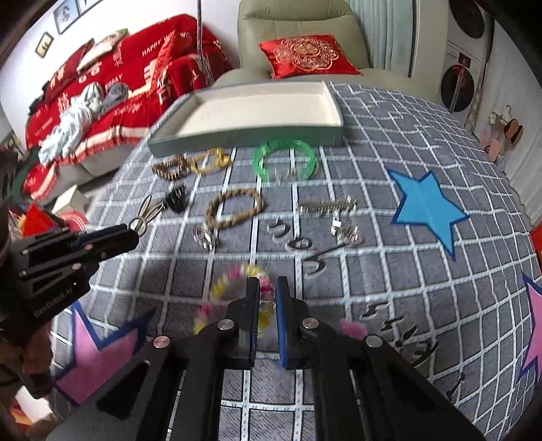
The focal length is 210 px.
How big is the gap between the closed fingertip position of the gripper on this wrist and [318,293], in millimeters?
53

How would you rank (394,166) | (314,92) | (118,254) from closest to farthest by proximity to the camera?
(118,254)
(394,166)
(314,92)

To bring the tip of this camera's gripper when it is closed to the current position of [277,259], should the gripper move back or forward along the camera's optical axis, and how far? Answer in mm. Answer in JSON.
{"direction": "forward", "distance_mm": 50}

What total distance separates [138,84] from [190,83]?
0.784 metres

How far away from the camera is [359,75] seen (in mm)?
668

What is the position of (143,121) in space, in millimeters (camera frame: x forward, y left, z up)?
(819, 619, 561)

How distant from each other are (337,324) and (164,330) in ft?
0.478

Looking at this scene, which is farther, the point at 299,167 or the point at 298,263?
the point at 299,167

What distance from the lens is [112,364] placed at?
0.436 feet

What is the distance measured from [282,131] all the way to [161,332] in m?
0.260

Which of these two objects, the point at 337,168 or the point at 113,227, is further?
the point at 337,168

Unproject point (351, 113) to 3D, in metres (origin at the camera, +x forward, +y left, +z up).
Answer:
(0.309, -0.155, 0.214)

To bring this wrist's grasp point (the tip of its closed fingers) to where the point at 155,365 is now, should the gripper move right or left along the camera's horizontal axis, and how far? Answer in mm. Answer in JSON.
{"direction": "left", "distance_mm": 38}

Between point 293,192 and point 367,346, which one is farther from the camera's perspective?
point 293,192

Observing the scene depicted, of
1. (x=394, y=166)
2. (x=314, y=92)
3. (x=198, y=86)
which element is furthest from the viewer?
(x=198, y=86)

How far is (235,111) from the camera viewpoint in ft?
1.117

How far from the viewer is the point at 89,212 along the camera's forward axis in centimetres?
110.8

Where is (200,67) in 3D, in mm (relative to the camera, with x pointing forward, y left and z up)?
(696, 295, 744)

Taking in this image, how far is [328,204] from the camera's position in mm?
205

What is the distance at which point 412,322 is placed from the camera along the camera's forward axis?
5.15 inches

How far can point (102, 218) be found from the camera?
241 millimetres

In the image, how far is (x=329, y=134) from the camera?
0.778 ft

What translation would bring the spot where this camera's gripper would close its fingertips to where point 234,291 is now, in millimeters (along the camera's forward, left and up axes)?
(39, 27, -13)

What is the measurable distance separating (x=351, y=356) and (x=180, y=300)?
152mm

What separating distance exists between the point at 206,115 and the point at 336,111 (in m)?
0.243

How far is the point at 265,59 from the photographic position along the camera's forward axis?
2.752ft

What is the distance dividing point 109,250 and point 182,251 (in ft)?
0.254
